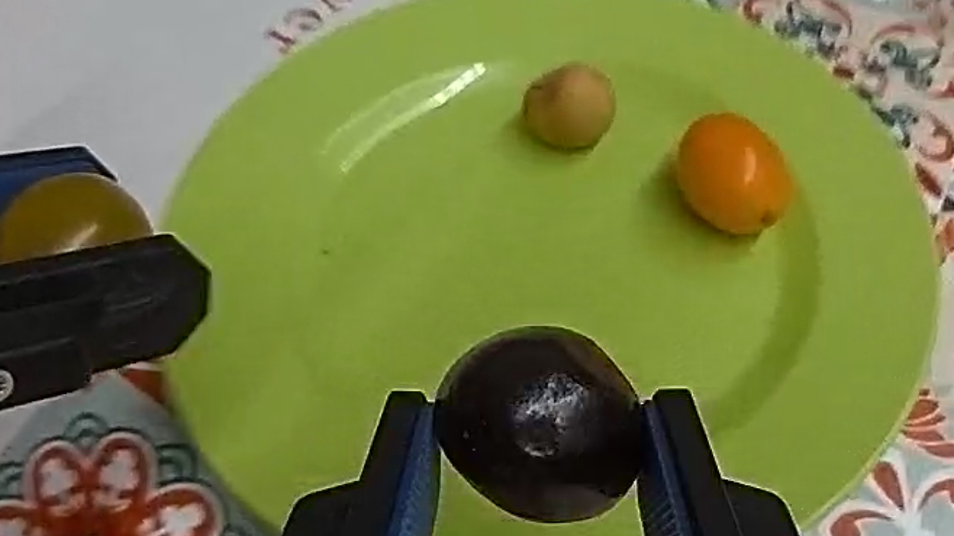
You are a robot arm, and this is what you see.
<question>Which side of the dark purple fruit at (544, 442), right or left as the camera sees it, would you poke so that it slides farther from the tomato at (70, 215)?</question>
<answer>Left.</answer>
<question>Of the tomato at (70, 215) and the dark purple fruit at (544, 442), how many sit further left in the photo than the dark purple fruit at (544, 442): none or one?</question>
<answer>One.</answer>
